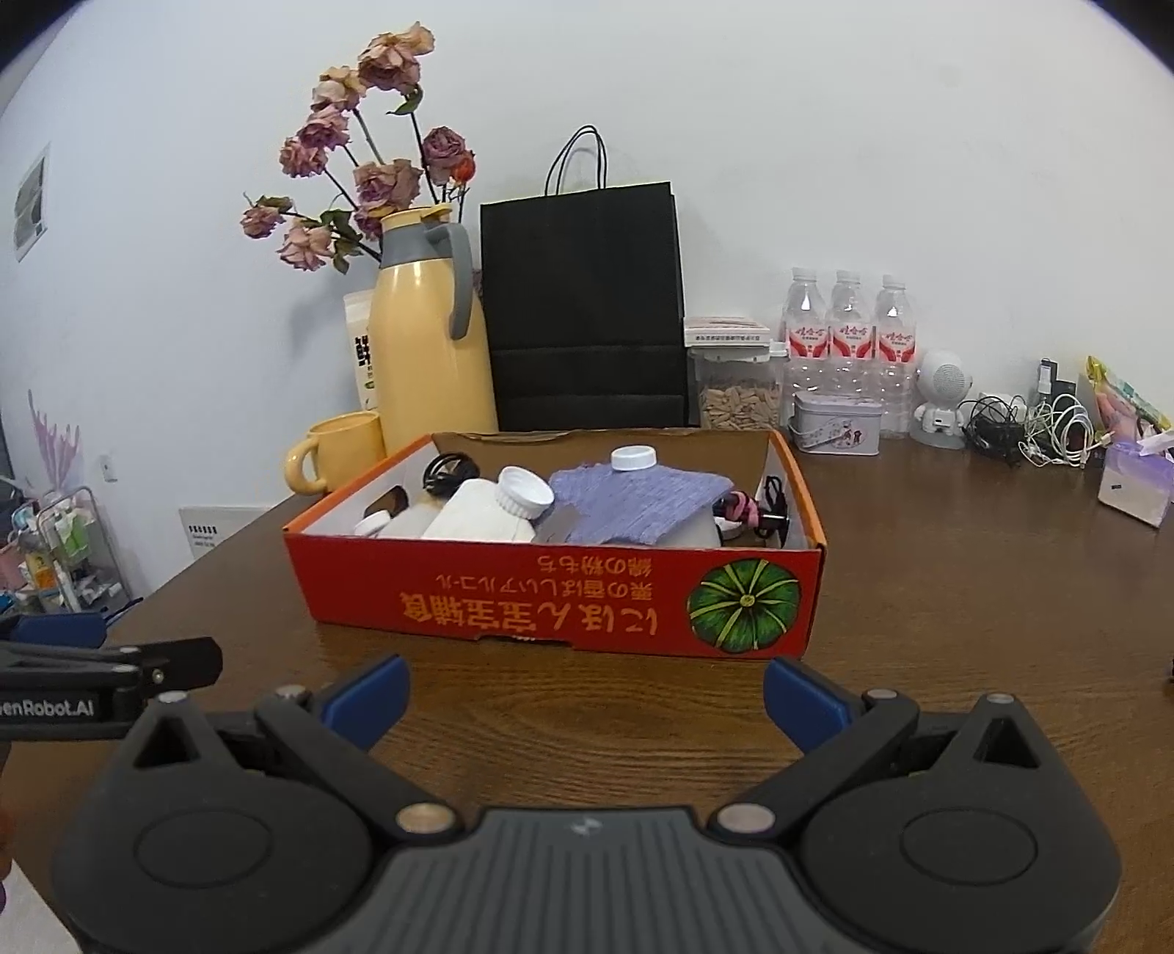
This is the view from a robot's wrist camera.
Question: What would you say the width of the smaller closed-top cap at (x=523, y=494) is, in mm? Roughly is fine.
Answer: 39 millimeters wide.

Question: Is it the purple cloth at (x=621, y=505) or the smaller closed-top cap at (x=523, y=494) that's farther from the camera?
Answer: I think the smaller closed-top cap.

Question: Compute the norm of the vector from the box at (x=654, y=601) to the white bottle at (x=894, y=319). Give it in mm. Roughly is fine.
Answer: Best guess: 580 millimeters.

